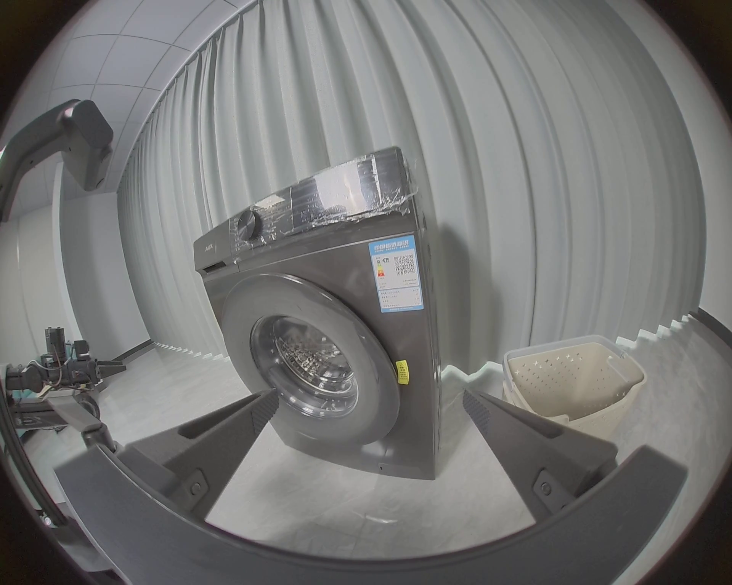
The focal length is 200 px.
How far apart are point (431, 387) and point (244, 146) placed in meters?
1.351

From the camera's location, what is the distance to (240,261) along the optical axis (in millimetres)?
381

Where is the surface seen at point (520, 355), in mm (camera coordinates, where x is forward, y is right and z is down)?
(471, 448, 185)

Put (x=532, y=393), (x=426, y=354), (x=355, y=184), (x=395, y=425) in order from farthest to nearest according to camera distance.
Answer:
1. (x=532, y=393)
2. (x=395, y=425)
3. (x=426, y=354)
4. (x=355, y=184)

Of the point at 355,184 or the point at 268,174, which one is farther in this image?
the point at 268,174

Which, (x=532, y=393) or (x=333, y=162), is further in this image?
(x=333, y=162)

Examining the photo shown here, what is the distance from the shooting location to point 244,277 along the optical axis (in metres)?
0.394

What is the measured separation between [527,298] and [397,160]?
82.2 centimetres

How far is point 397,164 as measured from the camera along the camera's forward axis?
236mm

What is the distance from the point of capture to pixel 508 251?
0.693m

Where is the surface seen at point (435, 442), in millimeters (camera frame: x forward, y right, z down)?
(382, 163, 357)

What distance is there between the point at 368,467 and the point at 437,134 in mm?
1214

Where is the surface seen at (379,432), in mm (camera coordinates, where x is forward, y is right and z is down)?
(413, 32, 339)

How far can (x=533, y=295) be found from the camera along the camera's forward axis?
69.4cm

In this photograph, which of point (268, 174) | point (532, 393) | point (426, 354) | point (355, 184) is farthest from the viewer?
point (268, 174)

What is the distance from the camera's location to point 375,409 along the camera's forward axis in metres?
0.398

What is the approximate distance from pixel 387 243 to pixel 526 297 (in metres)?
0.787

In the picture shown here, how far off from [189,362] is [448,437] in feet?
7.748

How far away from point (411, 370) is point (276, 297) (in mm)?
289

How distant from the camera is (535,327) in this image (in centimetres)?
72.7

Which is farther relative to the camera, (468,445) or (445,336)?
(445,336)

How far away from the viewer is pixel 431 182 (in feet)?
2.362

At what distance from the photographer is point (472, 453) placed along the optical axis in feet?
1.638
